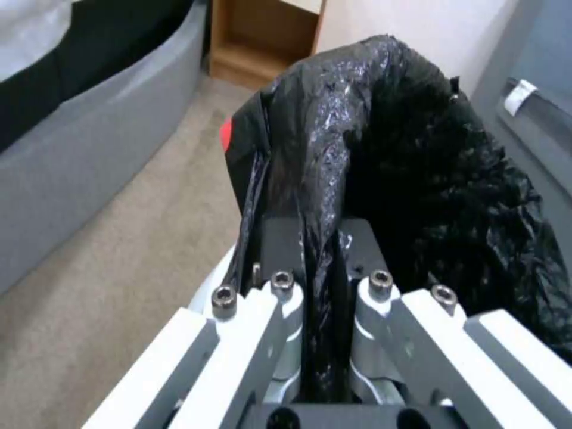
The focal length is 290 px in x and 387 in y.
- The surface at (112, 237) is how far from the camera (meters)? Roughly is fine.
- 0.60 m
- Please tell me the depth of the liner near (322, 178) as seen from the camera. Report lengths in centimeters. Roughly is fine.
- 11 cm
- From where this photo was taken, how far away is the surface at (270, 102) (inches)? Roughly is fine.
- 6 in
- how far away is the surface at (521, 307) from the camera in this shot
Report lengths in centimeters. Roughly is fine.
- 22 cm
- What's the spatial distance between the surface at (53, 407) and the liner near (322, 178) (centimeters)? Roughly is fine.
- 50 cm
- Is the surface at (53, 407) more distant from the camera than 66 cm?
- nope
